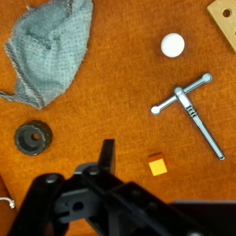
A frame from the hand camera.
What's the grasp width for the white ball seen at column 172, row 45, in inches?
1.4 inches wide.
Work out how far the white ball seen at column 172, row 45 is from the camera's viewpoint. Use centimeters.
Maybe 35.5 centimeters.
